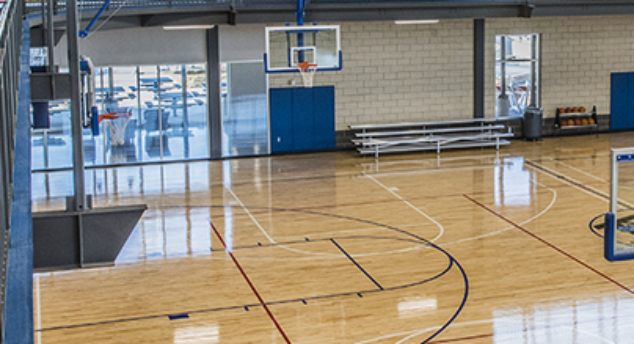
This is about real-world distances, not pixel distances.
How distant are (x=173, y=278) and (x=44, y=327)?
8.78 ft

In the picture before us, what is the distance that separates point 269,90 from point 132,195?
6.01m

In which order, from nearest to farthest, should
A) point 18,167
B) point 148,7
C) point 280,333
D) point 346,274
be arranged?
1. point 18,167
2. point 280,333
3. point 346,274
4. point 148,7

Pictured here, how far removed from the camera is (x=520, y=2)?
28.7 m

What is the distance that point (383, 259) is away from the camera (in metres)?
19.4

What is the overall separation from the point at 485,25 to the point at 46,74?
17.9m

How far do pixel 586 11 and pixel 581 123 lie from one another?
3.76 meters

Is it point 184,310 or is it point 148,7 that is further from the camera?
point 148,7

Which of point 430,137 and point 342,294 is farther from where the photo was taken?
point 430,137

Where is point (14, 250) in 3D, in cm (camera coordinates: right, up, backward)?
(-154, -41, -612)

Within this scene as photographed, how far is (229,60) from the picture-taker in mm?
29367

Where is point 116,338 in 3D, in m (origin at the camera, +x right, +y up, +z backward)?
(-2.68, -2.27, -15.94)

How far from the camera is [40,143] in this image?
30.2 m

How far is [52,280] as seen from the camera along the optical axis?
19249 millimetres

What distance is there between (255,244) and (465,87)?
11850 millimetres

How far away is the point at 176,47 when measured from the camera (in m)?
29.0

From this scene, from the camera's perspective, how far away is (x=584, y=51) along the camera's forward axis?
31.4 m

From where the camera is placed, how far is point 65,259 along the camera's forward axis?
14646mm

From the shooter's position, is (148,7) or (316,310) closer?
(316,310)

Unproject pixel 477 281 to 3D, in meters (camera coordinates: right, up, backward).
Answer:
(2.55, -1.74, -17.84)

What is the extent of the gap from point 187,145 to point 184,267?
1077 cm

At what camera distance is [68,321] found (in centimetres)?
1680

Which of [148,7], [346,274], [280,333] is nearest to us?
[280,333]
